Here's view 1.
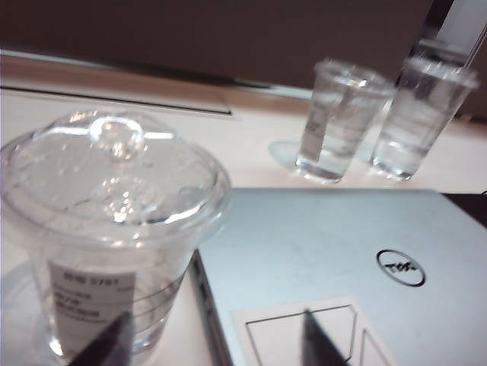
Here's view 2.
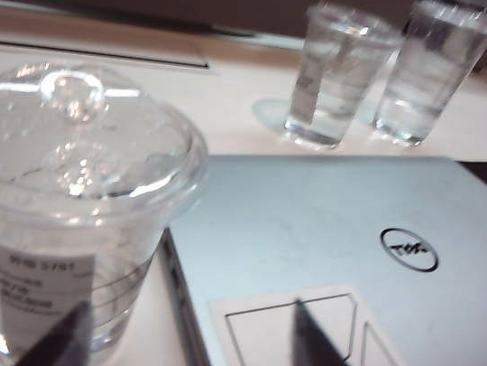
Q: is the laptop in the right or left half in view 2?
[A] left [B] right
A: [B]
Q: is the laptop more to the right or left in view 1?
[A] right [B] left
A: [A]
